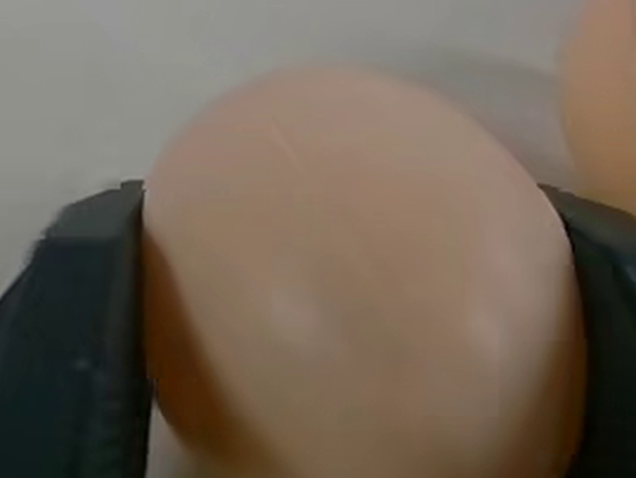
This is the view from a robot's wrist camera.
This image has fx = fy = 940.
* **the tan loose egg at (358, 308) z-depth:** 7.4 centimeters.
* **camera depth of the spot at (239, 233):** 7.8 centimeters.
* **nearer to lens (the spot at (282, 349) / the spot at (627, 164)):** The spot at (282, 349).
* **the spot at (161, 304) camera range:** 8.2 centimeters.
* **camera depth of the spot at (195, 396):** 8.1 centimeters.
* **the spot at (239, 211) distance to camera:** 7.9 centimeters.
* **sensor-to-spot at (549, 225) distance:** 8.4 centimeters.
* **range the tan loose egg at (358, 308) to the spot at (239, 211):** 1.4 centimeters.
